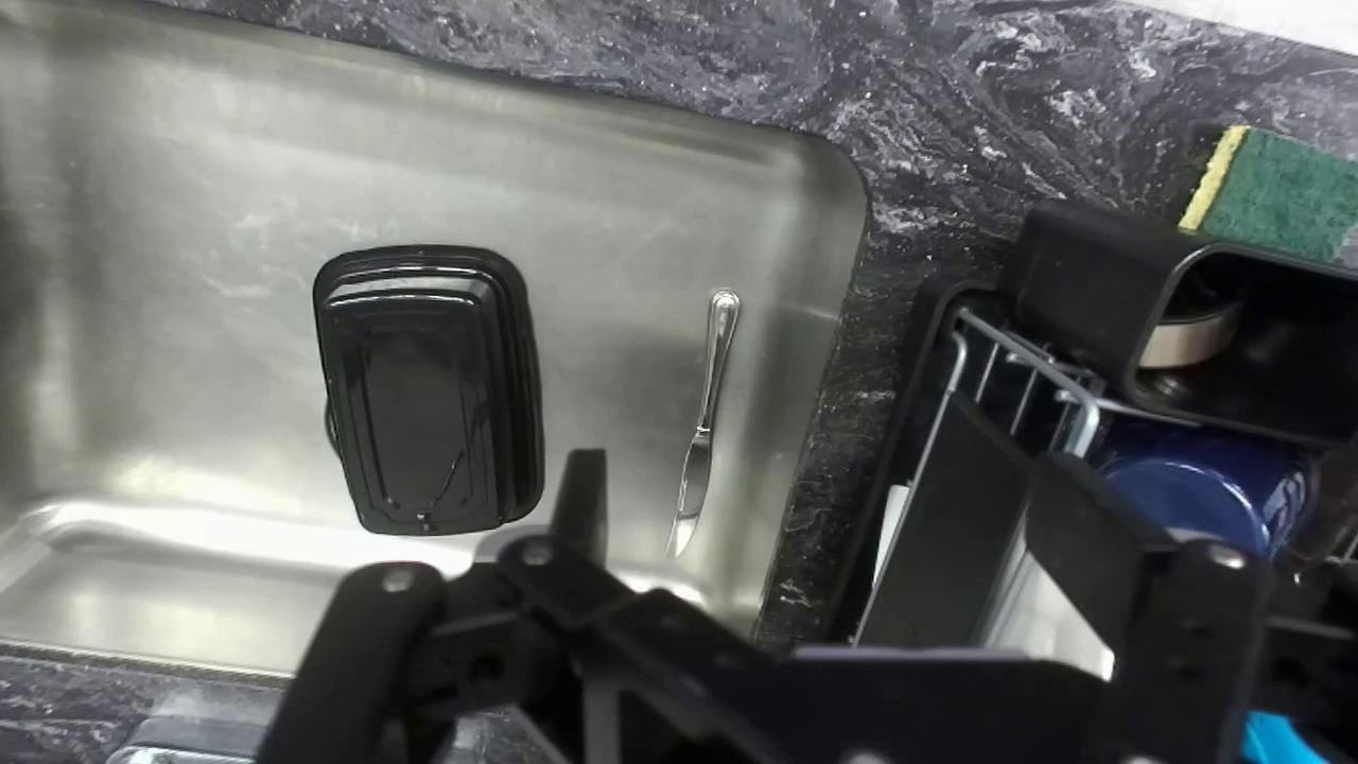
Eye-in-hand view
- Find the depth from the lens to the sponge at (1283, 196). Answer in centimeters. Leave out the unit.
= 38.6
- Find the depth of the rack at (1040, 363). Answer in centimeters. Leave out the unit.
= 29.5
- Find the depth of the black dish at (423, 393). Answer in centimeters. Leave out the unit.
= 55.2
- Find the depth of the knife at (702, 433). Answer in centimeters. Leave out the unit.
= 60.6
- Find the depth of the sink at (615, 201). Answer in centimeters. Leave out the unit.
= 53.0
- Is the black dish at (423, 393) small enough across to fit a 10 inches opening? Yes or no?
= Yes.
